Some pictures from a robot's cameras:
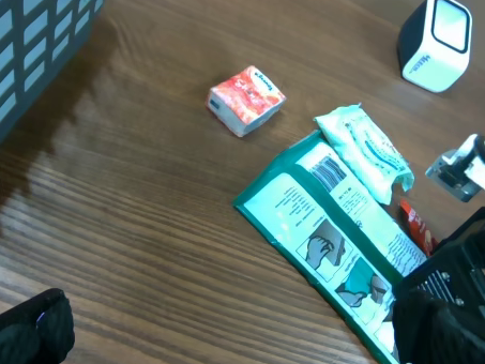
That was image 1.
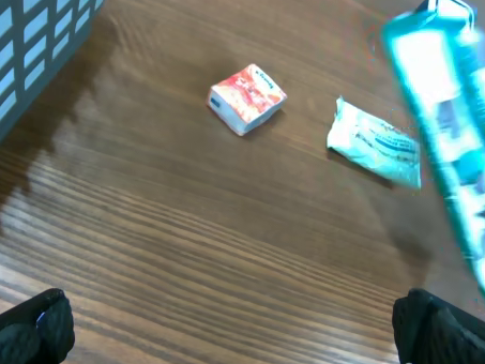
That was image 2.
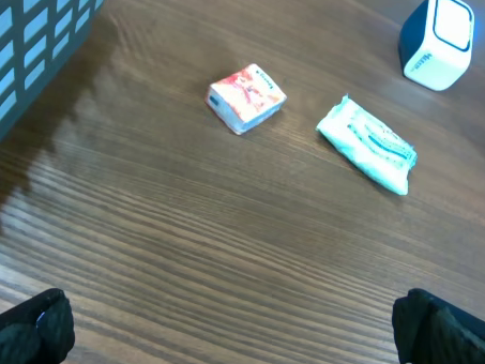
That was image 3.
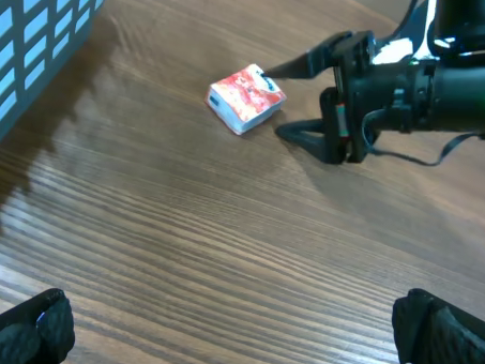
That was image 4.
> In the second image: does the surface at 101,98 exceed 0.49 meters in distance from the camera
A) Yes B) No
B
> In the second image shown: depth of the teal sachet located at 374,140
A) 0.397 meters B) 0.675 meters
A
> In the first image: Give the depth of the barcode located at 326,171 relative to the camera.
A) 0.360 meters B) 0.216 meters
A
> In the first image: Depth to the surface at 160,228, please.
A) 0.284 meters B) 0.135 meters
A
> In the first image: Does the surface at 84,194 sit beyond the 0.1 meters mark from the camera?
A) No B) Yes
B
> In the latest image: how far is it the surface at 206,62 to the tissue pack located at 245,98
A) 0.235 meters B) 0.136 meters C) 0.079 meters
C
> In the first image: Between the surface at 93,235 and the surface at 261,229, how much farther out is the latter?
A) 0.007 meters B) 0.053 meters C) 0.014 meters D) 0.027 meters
B
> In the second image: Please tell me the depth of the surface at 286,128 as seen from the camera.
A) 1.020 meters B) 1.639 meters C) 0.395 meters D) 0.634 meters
C
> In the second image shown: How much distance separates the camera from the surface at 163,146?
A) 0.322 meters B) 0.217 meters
A
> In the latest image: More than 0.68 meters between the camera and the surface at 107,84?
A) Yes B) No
B
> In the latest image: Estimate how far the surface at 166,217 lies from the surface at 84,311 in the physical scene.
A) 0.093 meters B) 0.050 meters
A
